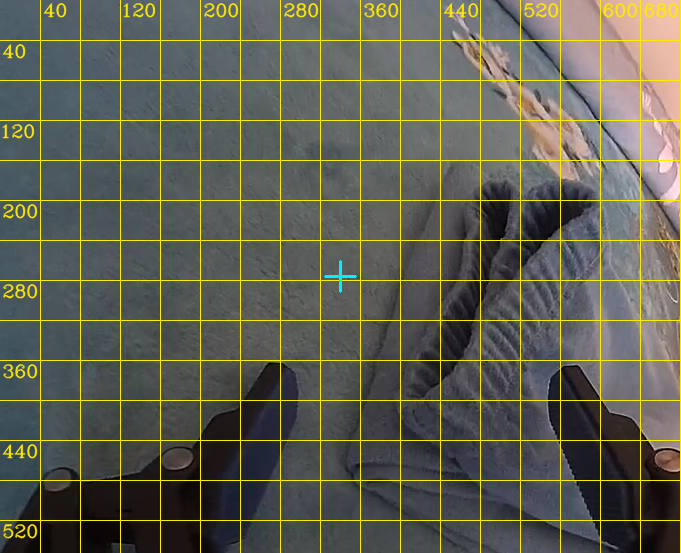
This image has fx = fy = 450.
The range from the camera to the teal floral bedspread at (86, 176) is 11.1 centimetres.
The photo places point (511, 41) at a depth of 39.8 centimetres.
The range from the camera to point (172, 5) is 15.1 centimetres.
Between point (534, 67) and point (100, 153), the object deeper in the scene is point (534, 67).
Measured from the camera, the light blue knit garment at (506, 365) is 11.7 centimetres away.
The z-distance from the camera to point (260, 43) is 17.4 centimetres.
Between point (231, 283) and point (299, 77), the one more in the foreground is point (231, 283).
